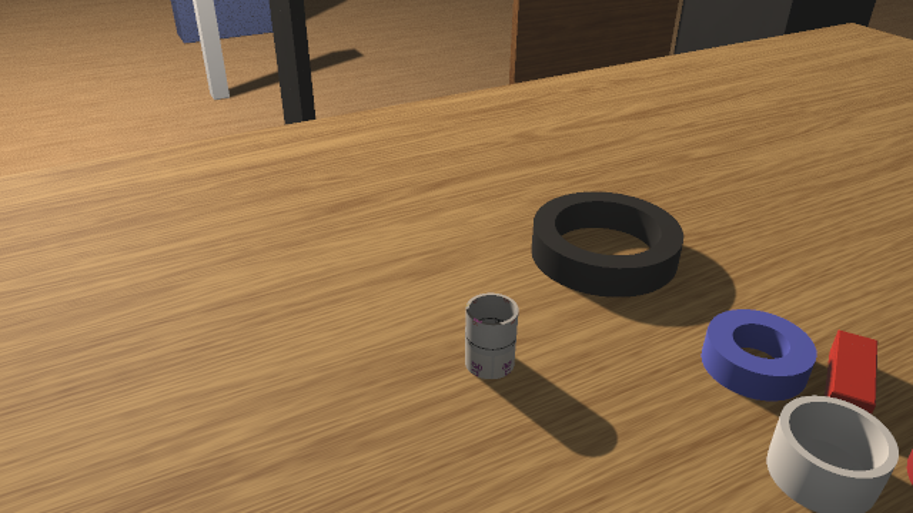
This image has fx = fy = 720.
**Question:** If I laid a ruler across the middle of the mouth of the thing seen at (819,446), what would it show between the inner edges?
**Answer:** 4 cm

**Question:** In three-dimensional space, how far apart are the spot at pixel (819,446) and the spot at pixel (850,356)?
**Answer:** 7 cm

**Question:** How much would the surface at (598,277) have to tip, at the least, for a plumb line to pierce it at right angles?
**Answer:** 90 degrees

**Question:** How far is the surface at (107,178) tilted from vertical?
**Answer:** 90 degrees

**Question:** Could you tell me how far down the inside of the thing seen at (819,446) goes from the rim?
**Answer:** 3 cm

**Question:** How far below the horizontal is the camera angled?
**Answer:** 33 degrees

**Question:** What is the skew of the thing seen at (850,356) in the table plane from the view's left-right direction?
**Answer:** 63 degrees

